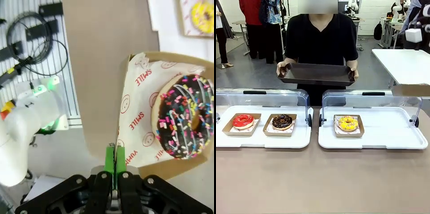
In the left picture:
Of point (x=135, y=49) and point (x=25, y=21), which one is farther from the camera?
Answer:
Point (x=25, y=21)
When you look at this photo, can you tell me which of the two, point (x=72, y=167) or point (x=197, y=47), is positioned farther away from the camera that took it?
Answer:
Point (x=72, y=167)
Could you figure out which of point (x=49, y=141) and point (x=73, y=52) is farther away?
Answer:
Point (x=49, y=141)
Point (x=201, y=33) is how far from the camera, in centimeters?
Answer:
36.3 cm
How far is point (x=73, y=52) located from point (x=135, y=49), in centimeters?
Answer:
17.8 cm
